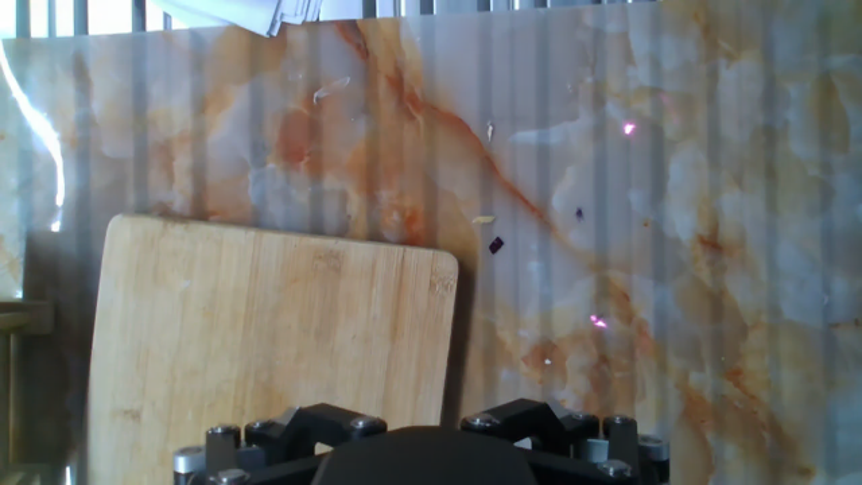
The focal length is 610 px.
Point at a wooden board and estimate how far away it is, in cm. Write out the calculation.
Position in the image: (259, 322)
Endpoints: (94, 347), (442, 386)
Size in the image = sqrt((442 - 94)^2 + (386 - 347)^2) = 350 px
True size ≈ 23.1 cm
Depth = focal length * true size / size in the image = 610 * 23.1 / 350 = 40.3 cm
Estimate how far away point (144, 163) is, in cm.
42.1
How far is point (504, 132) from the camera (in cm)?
42.6
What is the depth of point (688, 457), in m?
0.429
